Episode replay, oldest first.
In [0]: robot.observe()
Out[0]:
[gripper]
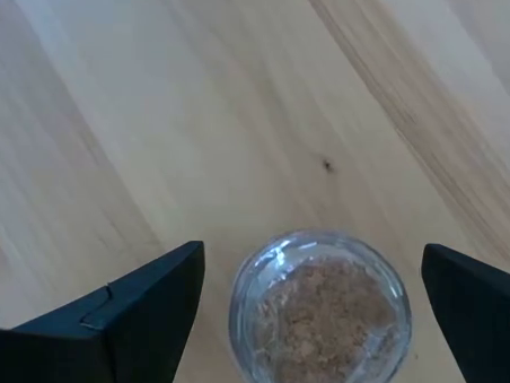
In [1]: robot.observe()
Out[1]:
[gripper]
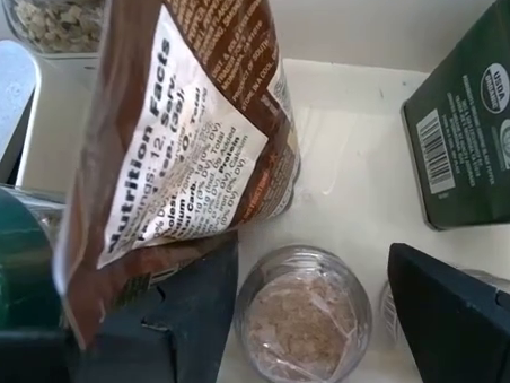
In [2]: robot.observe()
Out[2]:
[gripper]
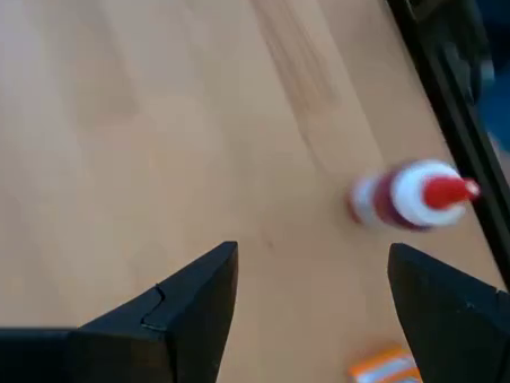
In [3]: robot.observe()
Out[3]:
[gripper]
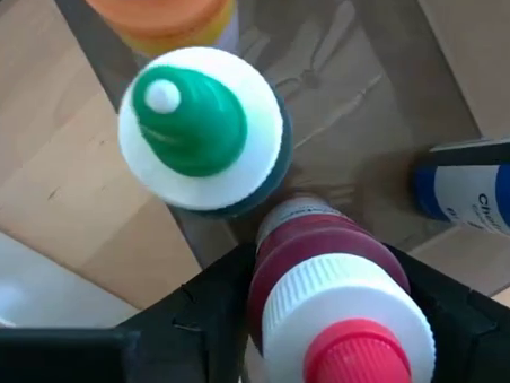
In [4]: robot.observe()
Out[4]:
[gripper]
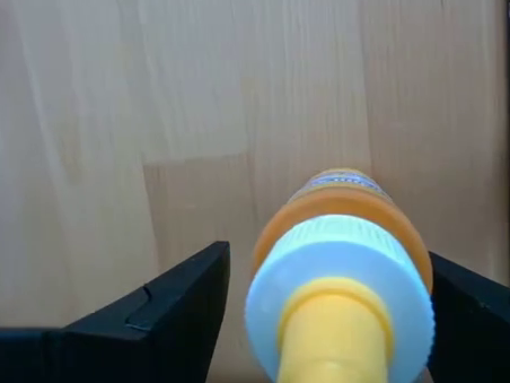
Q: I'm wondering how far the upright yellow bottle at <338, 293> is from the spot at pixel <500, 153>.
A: Approximately 0.112 m.
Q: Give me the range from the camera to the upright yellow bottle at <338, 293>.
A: Close to 0.054 m.
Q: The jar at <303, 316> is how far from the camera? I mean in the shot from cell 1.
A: About 0.094 m.
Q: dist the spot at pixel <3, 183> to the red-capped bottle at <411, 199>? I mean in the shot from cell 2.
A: Just about 0.251 m.
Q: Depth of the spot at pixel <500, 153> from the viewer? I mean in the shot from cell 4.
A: It's about 0.129 m away.
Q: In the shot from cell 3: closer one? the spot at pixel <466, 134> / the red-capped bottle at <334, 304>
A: It's the red-capped bottle at <334, 304>.
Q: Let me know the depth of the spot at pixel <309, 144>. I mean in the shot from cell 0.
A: It's 0.132 m away.
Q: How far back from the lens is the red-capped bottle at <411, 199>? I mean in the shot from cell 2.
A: About 0.155 m.
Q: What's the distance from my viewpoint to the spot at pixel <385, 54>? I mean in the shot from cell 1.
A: The spot at pixel <385, 54> sits about 0.159 m away.
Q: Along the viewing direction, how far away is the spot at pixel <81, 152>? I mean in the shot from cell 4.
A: About 0.165 m from the camera.
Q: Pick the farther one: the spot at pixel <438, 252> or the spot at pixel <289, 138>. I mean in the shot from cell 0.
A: I'd go with the spot at pixel <289, 138>.
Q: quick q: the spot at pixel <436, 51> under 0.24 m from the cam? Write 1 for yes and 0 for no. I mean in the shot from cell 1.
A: 1
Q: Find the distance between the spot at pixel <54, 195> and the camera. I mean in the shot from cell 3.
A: Roughly 0.156 m.
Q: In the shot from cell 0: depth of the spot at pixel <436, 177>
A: Somewhere near 0.130 m.
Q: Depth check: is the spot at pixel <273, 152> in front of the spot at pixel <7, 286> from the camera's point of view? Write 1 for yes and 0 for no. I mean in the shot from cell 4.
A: 1
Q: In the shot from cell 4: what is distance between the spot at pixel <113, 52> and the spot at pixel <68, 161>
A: 0.052 m or so.
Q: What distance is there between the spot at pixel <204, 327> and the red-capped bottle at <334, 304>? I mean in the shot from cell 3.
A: Around 0.022 m, point to point.
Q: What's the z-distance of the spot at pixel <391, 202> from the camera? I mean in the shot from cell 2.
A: The spot at pixel <391, 202> sits about 0.169 m away.
